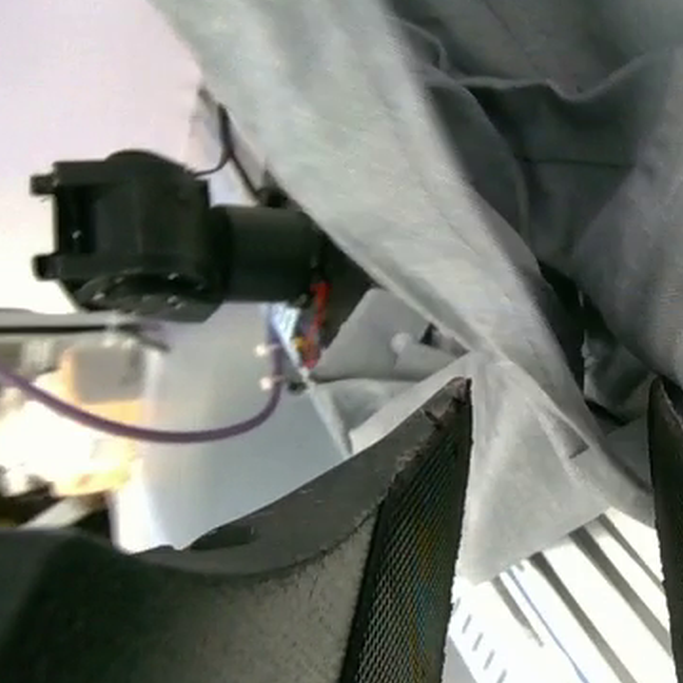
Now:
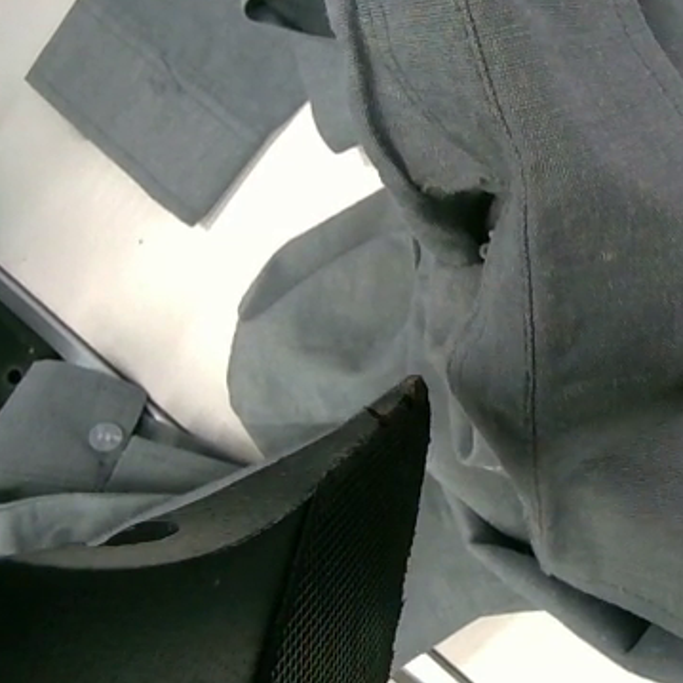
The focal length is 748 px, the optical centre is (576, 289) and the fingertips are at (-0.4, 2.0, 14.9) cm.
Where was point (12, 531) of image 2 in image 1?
[334, 406]
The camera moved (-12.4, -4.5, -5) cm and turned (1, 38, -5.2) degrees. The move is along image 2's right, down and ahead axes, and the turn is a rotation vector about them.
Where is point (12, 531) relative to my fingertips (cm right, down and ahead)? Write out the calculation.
Same point in image 1: (334, 406)
Lens distortion: small
Without the rotation = (334, 406) rotated by (-1, -38, 5.2) degrees = (-556, 435)
Parallax in x = -556 − 12 = -568 px
Pixels from centre = -556 − 576 = -1132 px
Depth = (focal length × move right − pixels from centre × move ahead) / parallax = (748 × (-12.4) − (-1132) × (-5)) / (-568) = (-9275.2 − 5660) / (-568) = -14935.2 / (-568) = 26.3 cm
Right of the camera ≈ -20.2 cm
Down from the camera ≈ 8.6 cm
Offset = (right, down, depth) − fingertips = (-20.2, 8.6, 26.3) − (-0.4, 2.0, 14.9) = (-19.8, 6.6, 11.4) cm
Would closing now pinch that exact spot? no
